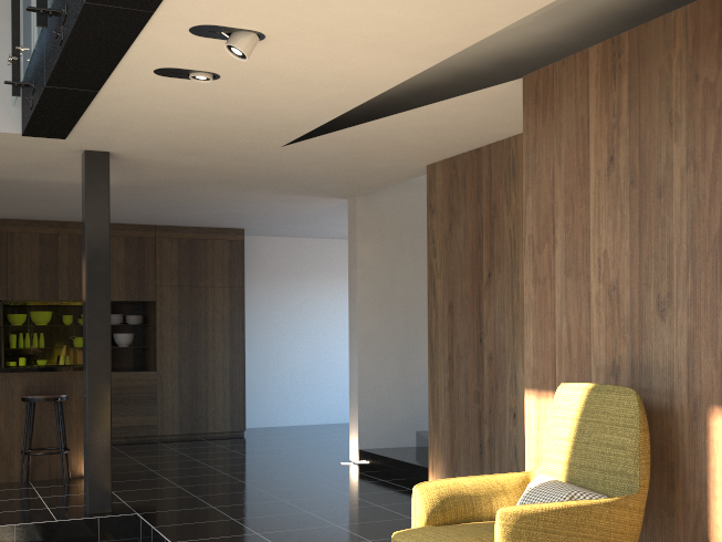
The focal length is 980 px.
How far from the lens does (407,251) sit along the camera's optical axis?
396 inches

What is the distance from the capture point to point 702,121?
3.99 metres

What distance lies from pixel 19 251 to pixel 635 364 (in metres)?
9.22

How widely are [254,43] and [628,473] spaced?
2528 millimetres

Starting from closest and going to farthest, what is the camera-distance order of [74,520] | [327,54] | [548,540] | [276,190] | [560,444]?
[548,540] < [560,444] < [327,54] < [74,520] < [276,190]

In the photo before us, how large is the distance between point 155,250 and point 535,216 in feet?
26.9

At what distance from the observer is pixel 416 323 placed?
1003 centimetres

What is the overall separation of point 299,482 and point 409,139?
3367 millimetres

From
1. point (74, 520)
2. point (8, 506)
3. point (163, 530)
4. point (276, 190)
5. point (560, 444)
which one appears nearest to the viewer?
point (560, 444)

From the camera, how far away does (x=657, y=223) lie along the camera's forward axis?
4.22m

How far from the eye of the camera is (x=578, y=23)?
17.7 ft

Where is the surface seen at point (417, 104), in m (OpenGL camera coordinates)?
(0.42, 1.23, -7.32)

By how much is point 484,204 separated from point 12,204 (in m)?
5.62

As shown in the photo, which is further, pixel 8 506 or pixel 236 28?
pixel 8 506

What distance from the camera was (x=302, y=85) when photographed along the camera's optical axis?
5.51m

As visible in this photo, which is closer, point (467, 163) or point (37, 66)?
point (37, 66)

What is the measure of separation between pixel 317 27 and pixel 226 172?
161 inches

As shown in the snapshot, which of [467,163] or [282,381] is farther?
[282,381]

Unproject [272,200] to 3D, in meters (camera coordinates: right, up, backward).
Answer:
(-0.91, 0.72, -10.25)

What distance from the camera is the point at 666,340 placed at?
415 centimetres

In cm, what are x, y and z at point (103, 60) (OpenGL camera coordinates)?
(-126, 103, -498)

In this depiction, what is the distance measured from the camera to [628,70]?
14.6 feet

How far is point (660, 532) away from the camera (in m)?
4.13
